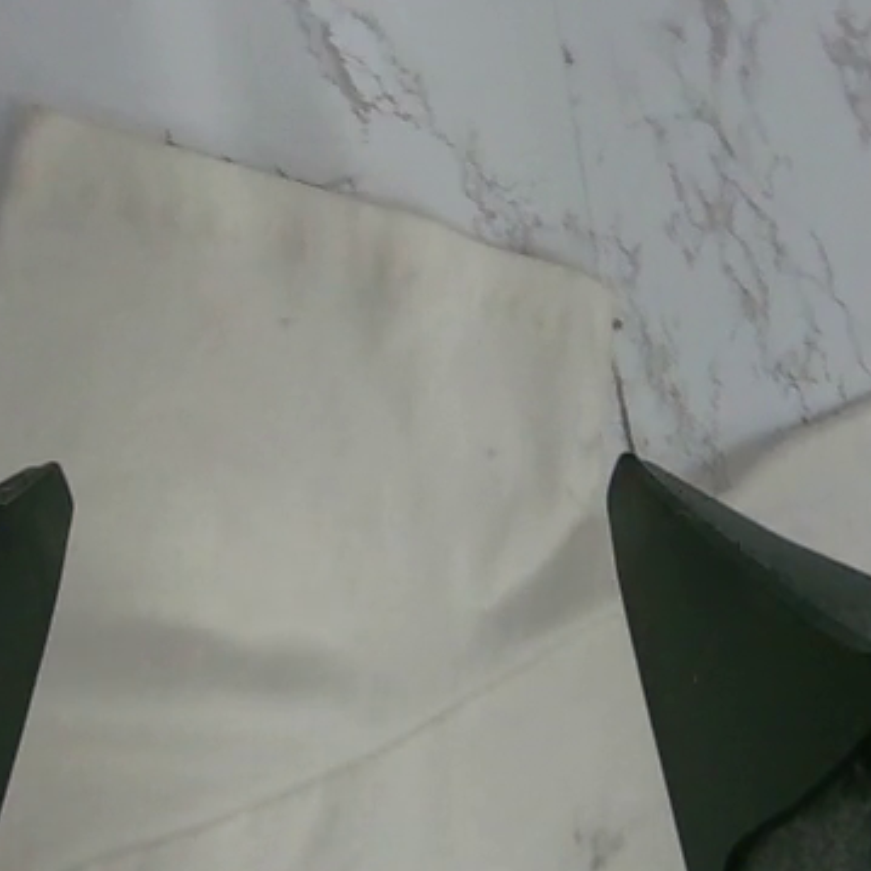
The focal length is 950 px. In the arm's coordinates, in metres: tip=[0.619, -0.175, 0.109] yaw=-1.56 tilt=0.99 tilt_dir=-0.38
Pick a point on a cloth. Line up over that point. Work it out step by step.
Cloth: pixel (338, 707)
Going straight down, the gripper lands at: (154, 440)
Gap right in the image: about 0.052 m
Gap up in the image: about -0.074 m
Image right, in the arm's axes = (cos(yaw), sin(yaw)) = (cos(-1.56), sin(-1.56)) = (0.011, -1.000)
Image up, in the arm's axes = (-sin(yaw), cos(yaw)) = (1.000, 0.011)
Move = gap right * image right + gap up * image up = 0.052 * (0.011, -1.000) + (-0.074) * (1.000, 0.011) = (-0.073, -0.053) m
Target = tip + move = (0.619, -0.175) + (-0.073, -0.053) = (0.546, -0.228) m
Length of the move = sqrt((-0.073)^2 + (-0.053)^2) = 0.090 m
Lined up before the move (within 0.02 m)? 0.090 >= 0.02, so no
